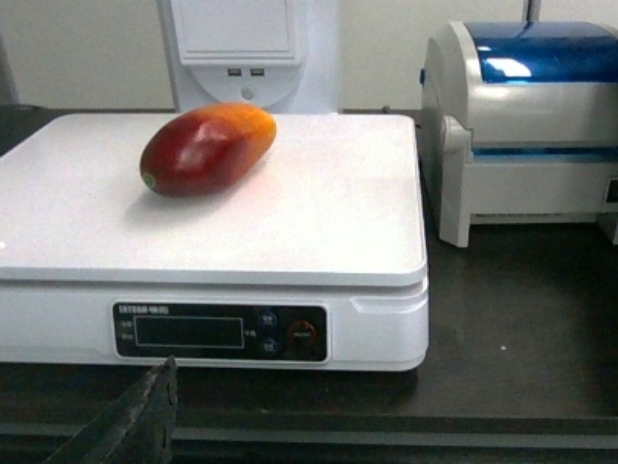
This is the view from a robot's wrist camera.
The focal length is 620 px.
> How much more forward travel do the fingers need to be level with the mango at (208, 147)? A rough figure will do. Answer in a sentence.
The approach-axis offset between the TCP and the mango at (208, 147) is 32cm.
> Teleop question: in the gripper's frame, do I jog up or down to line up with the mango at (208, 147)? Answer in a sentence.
In the gripper's frame, pointing straight at the mango at (208, 147) requires the gripper to move down.
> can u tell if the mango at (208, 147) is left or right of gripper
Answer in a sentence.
To line up with the mango at (208, 147), the gripper must shift left.
